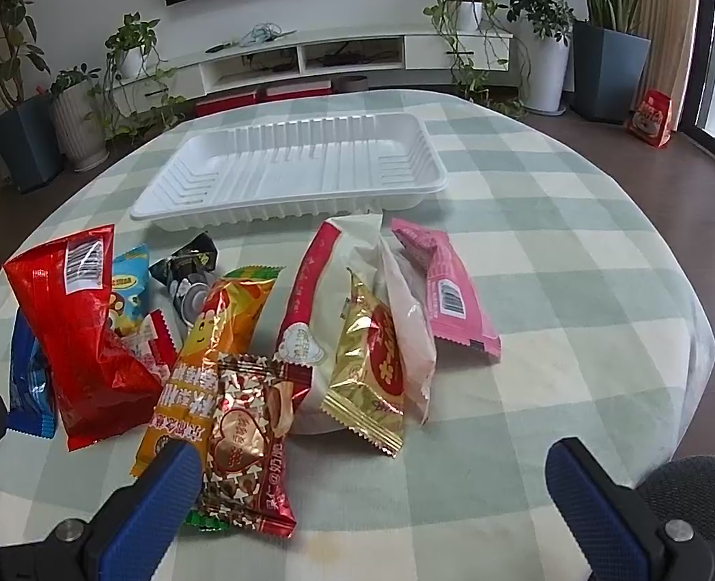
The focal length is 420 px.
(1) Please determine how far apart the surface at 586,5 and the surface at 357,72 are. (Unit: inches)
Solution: 52.4 inches
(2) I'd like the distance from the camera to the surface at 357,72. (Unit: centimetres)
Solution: 185.3 centimetres
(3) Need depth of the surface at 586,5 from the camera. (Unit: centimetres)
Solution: 161.8 centimetres
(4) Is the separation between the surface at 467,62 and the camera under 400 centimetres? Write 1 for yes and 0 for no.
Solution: 1
